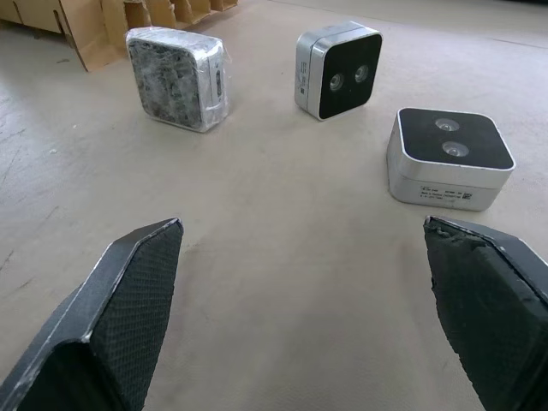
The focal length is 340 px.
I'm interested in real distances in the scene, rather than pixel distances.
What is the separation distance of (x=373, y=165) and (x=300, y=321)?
0.083m

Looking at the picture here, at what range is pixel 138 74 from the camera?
17.7 centimetres

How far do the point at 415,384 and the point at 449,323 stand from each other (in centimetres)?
1.7

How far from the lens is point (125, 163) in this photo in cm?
15.3

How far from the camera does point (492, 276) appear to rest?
0.068 m

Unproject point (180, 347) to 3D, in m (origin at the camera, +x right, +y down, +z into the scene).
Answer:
(-0.024, 0.039, 0.092)

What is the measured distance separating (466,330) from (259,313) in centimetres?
5.3

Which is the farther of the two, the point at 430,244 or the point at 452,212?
the point at 452,212

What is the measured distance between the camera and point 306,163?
152 millimetres

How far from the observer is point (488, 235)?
0.075 meters

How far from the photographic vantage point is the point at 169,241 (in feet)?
0.302

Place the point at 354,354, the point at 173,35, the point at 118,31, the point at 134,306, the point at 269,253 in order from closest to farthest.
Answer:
the point at 134,306 < the point at 354,354 < the point at 269,253 < the point at 173,35 < the point at 118,31

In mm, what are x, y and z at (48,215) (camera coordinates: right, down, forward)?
(-85, 4, 129)

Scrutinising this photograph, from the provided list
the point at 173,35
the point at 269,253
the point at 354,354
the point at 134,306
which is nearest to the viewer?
the point at 134,306

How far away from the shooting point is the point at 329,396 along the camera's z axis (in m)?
0.082

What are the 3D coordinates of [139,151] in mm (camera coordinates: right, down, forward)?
(-61, -25, 158)

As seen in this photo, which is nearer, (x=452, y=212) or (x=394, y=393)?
(x=394, y=393)

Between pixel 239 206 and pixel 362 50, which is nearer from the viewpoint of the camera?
pixel 239 206

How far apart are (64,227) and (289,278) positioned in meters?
0.085

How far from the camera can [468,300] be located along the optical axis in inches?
2.95

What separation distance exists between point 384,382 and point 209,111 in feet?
0.474

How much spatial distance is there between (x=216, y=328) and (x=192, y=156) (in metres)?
0.085

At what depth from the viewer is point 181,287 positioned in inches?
4.20
